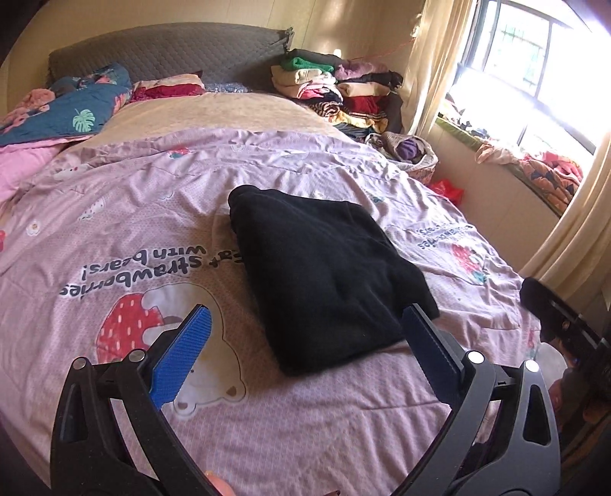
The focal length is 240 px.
How much distance separates the camera from the point at x=474, y=110?
about 141 centimeters
Need the farther of the point at x=264, y=127 and the point at x=294, y=61 from the camera.
the point at x=294, y=61
i need the depth for the point at x=453, y=182
about 151 centimeters
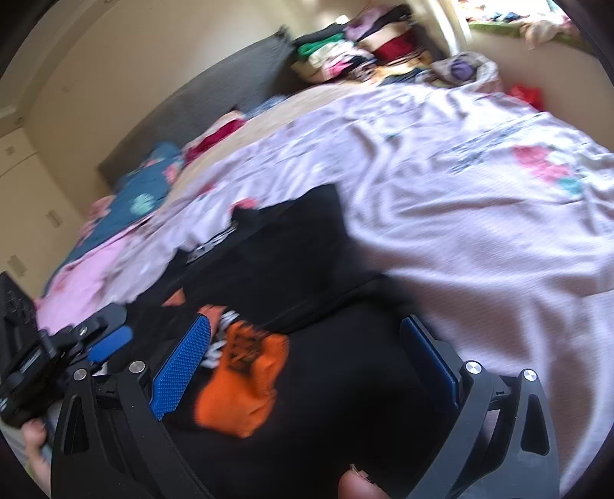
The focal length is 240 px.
How much distance separates the camera from the point at x=148, y=218?
about 88 centimeters
Need the farther of the point at x=362, y=210 and the point at x=290, y=344 from the camera.
the point at x=362, y=210
i need the depth for the point at x=464, y=257
about 14 centimeters
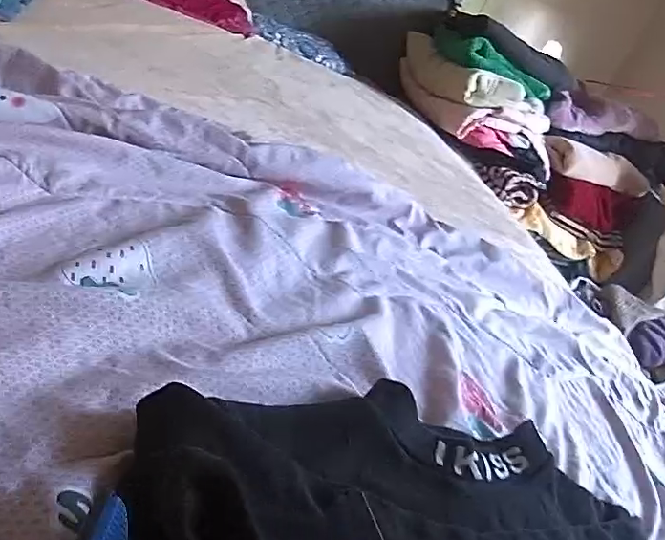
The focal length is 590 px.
How much distance separates the camera from the point at x=406, y=173?
about 103 centimeters
Need the farther of the point at x=245, y=345 and the point at x=287, y=68 from the camera.
the point at x=287, y=68
i need the depth for the point at x=408, y=3
about 191 centimeters
